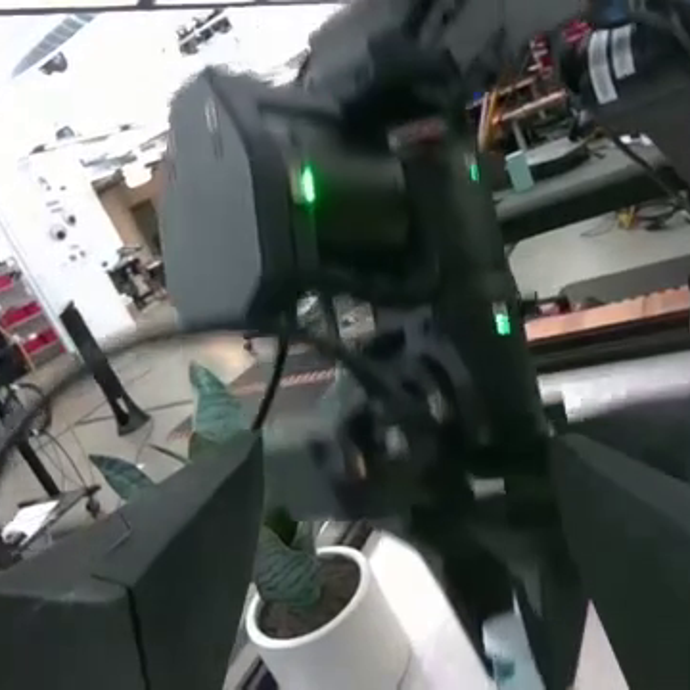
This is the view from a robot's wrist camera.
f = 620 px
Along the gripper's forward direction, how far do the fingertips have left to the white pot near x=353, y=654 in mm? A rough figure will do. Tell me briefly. 203 mm forward.
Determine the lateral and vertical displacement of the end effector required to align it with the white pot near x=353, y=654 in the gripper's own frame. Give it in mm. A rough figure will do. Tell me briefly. Correction is 13 mm left and 256 mm down.
